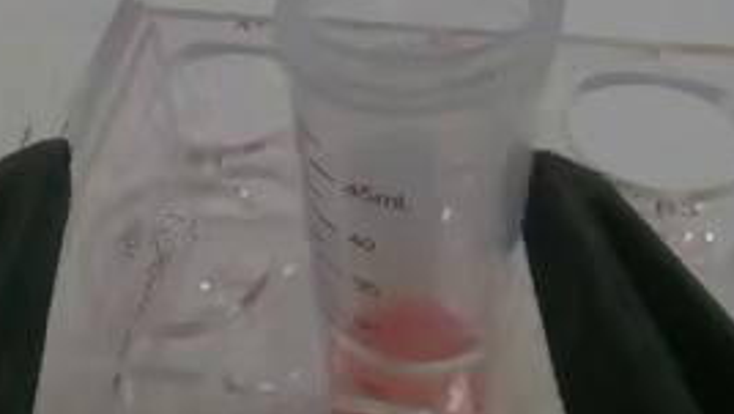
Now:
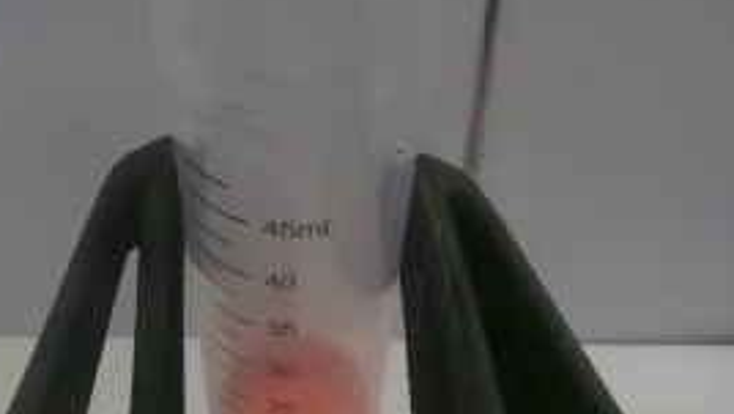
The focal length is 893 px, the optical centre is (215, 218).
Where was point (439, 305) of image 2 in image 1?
on the gripper
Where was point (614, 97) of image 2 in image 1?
out of view
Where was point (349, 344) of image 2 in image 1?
moved
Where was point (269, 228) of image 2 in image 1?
moved
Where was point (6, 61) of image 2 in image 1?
out of view
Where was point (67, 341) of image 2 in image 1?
on the gripper
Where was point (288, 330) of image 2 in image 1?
moved
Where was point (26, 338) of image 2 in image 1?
out of view
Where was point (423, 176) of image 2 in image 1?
on the gripper
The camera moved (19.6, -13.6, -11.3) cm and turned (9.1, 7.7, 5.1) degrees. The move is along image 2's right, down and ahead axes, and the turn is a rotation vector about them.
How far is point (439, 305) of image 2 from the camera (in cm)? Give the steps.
Match in image 1: it moves with the camera, so can't triangulate
Estimated depth ~ 9.5 cm
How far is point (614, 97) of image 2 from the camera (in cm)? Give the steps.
Match in image 1: out of view, so can't triangulate
Estimated depth ~ 34.0 cm
